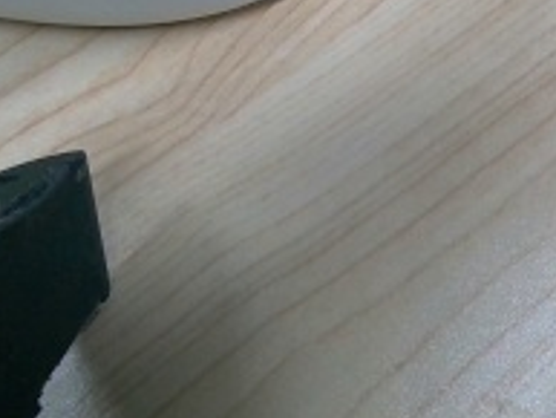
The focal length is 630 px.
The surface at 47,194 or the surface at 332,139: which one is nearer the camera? the surface at 47,194
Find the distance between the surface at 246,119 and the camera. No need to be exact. approx. 11cm
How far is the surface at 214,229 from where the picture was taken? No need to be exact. approx. 10cm
